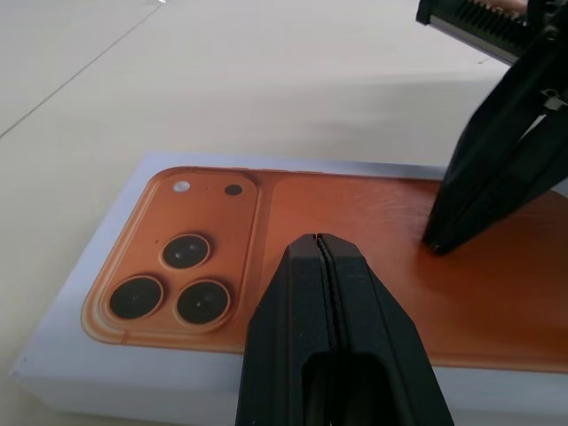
Question: please estimate depth for the white box located at (133, 376)
Answer: 80 mm

Question: Find the distance between the phone located at (355, 204) and the camera.
Answer: 123 mm

Question: What's the z-distance of the surface at (395, 333) from the camera?
Answer: 61 mm

Question: Tell me how far it is between the phone located at (355, 204) and the white box located at (133, 376).
Answer: 85 mm

Question: What's the straight distance from the surface at (465, 397) over to the surface at (333, 247)?
Answer: 44 mm

Question: Please compare the surface at (504, 17) and the surface at (333, 247) and say which is nearer to the camera.
Answer: the surface at (333, 247)

Question: Compute the depth of the surface at (235, 255) in camera coordinates.
Answer: 107 mm

Question: How far is the surface at (114, 300) from me, looking through this camera?
Answer: 94 mm

